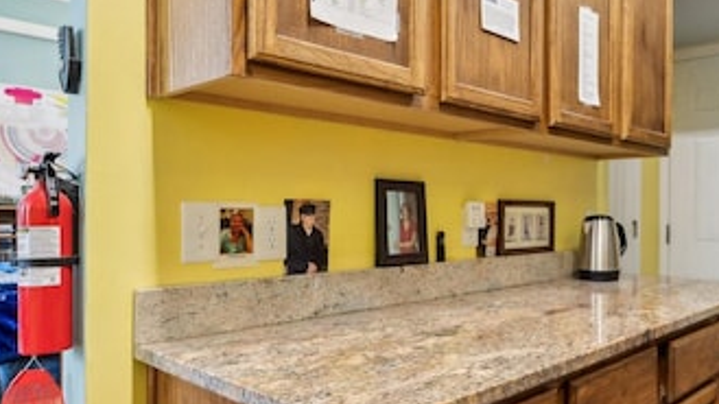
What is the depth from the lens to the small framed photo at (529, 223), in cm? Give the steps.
Opposite edges: (496, 227), (555, 227)
True size parallel to the image plane ~ 20.9 cm
Size in the image = 555 - 496 = 59 px
Focal length ~ 620 px
Depth = focal length * true size / size in the image = 620 * 20.9 / 59 = 219.6 cm
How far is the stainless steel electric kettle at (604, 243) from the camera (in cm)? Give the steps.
Opposite edges: (602, 214), (602, 281)
True size parallel to the image plane ~ 25.2 cm
Size in the image = 281 - 214 = 67 px
Depth = focal length * true size / size in the image = 620 * 25.2 / 67 = 233.2 cm
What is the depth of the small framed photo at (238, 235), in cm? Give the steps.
Opposite edges: (236, 206), (236, 257)
True size parallel to the image plane ~ 11.1 cm
Size in the image = 257 - 206 = 51 px
Depth = focal length * true size / size in the image = 620 * 11.1 / 51 = 134.9 cm
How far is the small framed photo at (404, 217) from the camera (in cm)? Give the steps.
Opposite edges: (401, 179), (401, 266)
True size parallel to the image plane ~ 23.9 cm
Size in the image = 266 - 179 = 87 px
Depth = focal length * true size / size in the image = 620 * 23.9 / 87 = 170.3 cm
